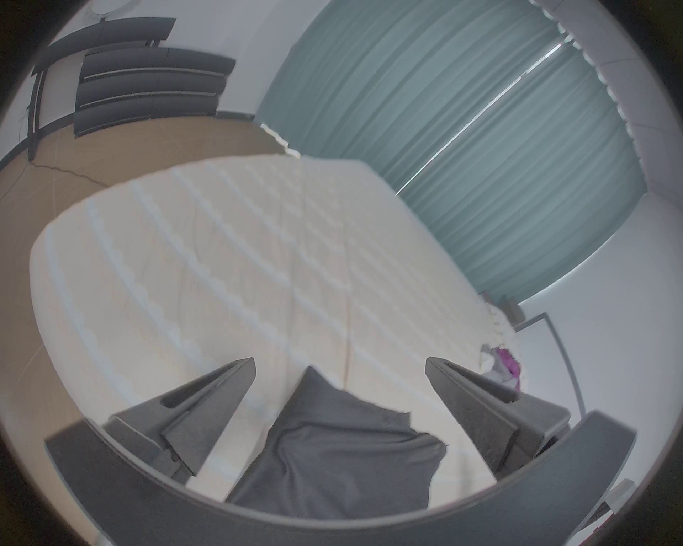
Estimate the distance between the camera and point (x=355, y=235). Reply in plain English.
From the look of it, point (x=355, y=235) is 0.487 meters from the camera.

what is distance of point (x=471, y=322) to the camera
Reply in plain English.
Point (x=471, y=322) appears at a camera distance of 0.787 meters.

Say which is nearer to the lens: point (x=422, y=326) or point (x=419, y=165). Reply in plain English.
Comparing point (x=422, y=326) with point (x=419, y=165), the nearer to the camera is point (x=422, y=326).

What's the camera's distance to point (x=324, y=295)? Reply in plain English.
From the look of it, point (x=324, y=295) is 0.308 meters from the camera.

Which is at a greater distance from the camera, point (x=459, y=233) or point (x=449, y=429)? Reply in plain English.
Measured from the camera, the farther of point (x=459, y=233) and point (x=449, y=429) is point (x=459, y=233).

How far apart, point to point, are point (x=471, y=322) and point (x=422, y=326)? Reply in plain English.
The actual distance between point (x=471, y=322) and point (x=422, y=326) is close to 0.550 meters.

